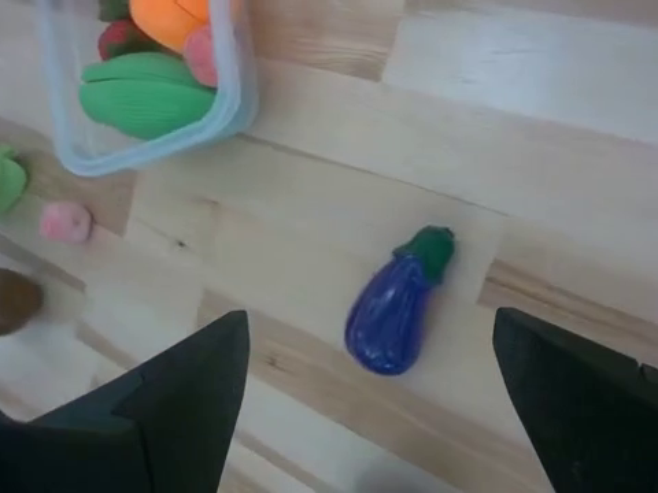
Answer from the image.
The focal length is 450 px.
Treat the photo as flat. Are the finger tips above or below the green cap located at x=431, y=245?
Below.
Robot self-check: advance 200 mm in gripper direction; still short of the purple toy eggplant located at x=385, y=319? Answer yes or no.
No.
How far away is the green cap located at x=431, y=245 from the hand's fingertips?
99 mm.
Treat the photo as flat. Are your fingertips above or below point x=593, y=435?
Above.
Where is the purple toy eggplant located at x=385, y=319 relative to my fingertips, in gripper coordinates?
Right: 14 mm, down: 44 mm and forward: 80 mm.
